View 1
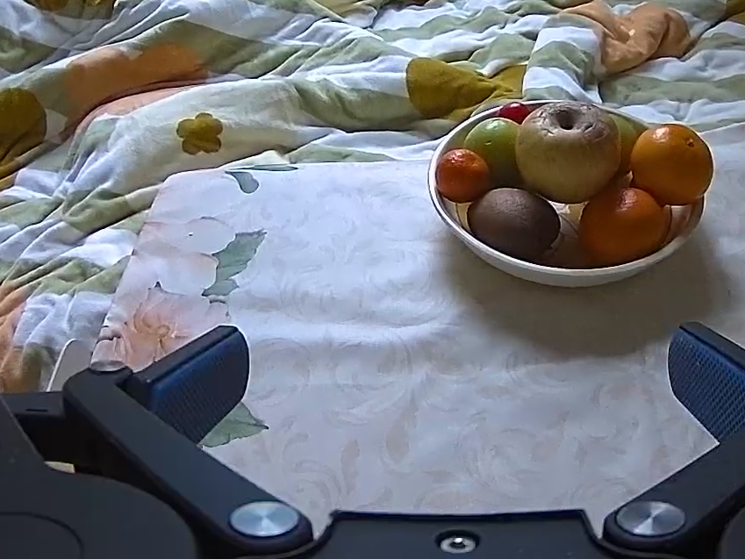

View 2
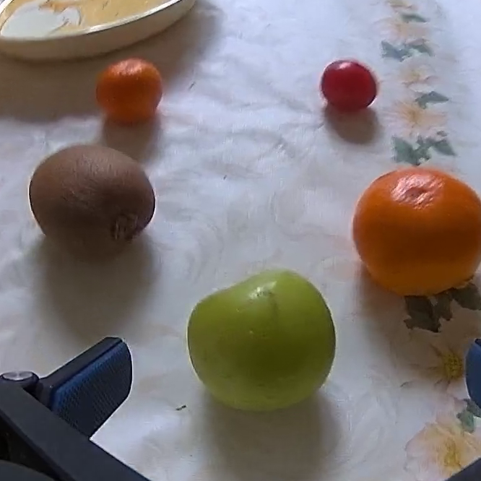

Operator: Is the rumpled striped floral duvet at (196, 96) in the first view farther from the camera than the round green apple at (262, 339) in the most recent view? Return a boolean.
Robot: True
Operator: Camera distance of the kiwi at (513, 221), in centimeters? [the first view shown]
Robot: ~40.8 centimetres.
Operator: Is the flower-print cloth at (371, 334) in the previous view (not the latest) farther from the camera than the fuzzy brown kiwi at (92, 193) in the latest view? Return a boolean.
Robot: True
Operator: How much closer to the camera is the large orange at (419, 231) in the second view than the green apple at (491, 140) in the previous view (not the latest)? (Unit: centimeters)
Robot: 25.5 centimetres.
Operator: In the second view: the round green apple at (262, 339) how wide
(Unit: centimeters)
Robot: ~5.0 centimetres.
